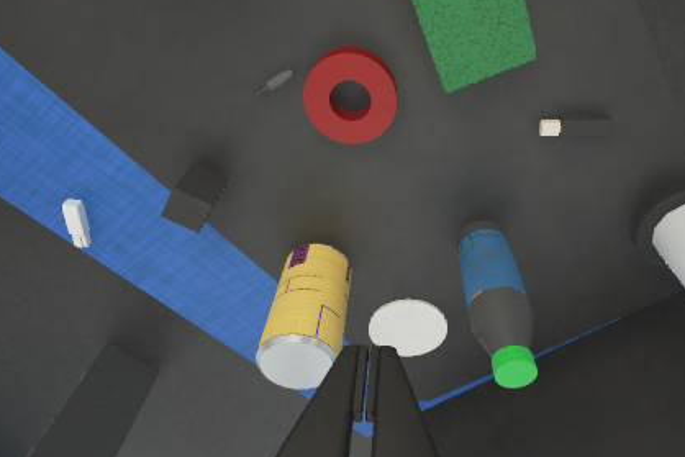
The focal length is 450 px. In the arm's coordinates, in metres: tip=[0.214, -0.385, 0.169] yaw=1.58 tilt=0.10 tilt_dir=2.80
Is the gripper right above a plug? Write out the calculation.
Plug: at (276, 81)
Where the gripper would land: (386, 88)
Offset right in the picture ~ -0.085 m
Offset up in the picture ~ 0.001 m
Picture right, in the arm's axes = (cos(yaw), sin(yaw)) = (cos(1.58), sin(1.58)) = (-0.009, 1.000)
Picture up, in the arm's axes = (-sin(yaw), cos(yaw)) = (-1.000, -0.009)
Move = offset right * picture right + offset up * picture up = -0.085 * (-0.009, 1.000) + 0.001 * (-1.000, -0.009) = (0.000, -0.085) m
New position = tip + move = (0.214, -0.385) + (0.000, -0.085) = (0.214, -0.470) m
Distance to move = sqrt(0.000**2 + (-0.085)**2) = 0.085 m
Lined up (within 0.02 m)? 0.085 >= 0.02, so no
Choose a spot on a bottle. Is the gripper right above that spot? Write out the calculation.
Bottle: at (497, 302)
Where the gripper would land: (386, 88)
Offset right in the picture ~ 0.086 m
Offset up in the picture ~ -0.133 m
Picture right, in the arm's axes = (cos(yaw), sin(yaw)) = (cos(1.58), sin(1.58)) = (-0.009, 1.000)
Picture up, in the arm's axes = (-sin(yaw), cos(yaw)) = (-1.000, -0.009)
Move = offset right * picture right + offset up * picture up = 0.086 * (-0.009, 1.000) + (-0.133) * (-1.000, -0.009) = (0.132, 0.087) m
New position = tip + move = (0.214, -0.385) + (0.132, 0.087) = (0.346, -0.298) m
Distance to move = sqrt(0.132**2 + 0.087**2) = 0.158 m
Lined up (within 0.02 m)? 0.158 >= 0.02, so no
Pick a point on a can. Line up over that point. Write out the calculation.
Can: at (305, 318)
Where the gripper would land: (386, 88)
Offset right in the picture ~ -0.062 m
Offset up in the picture ~ -0.158 m
Picture right, in the arm's axes = (cos(yaw), sin(yaw)) = (cos(1.58), sin(1.58)) = (-0.009, 1.000)
Picture up, in the arm's axes = (-sin(yaw), cos(yaw)) = (-1.000, -0.009)
Move = offset right * picture right + offset up * picture up = -0.062 * (-0.009, 1.000) + (-0.158) * (-1.000, -0.009) = (0.159, -0.061) m
New position = tip + move = (0.214, -0.385) + (0.159, -0.061) = (0.373, -0.446) m
Distance to move = sqrt(0.159**2 + (-0.061)**2) = 0.170 m
Lined up already (within 0.02 m)? 0.170 >= 0.02, so no
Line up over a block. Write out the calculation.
Block: at (194, 197)
Where the gripper would land: (386, 88)
Offset right in the picture ~ -0.154 m
Offset up in the picture ~ -0.083 m
Picture right, in the arm's axes = (cos(yaw), sin(yaw)) = (cos(1.58), sin(1.58)) = (-0.009, 1.000)
Picture up, in the arm's axes = (-sin(yaw), cos(yaw)) = (-1.000, -0.009)
Move = offset right * picture right + offset up * picture up = -0.154 * (-0.009, 1.000) + (-0.083) * (-1.000, -0.009) = (0.084, -0.153) m
New position = tip + move = (0.214, -0.385) + (0.084, -0.153) = (0.298, -0.538) m
Distance to move = sqrt(0.084**2 + (-0.153)**2) = 0.175 m
Lined up already (within 0.02 m)? 0.175 >= 0.02, so no
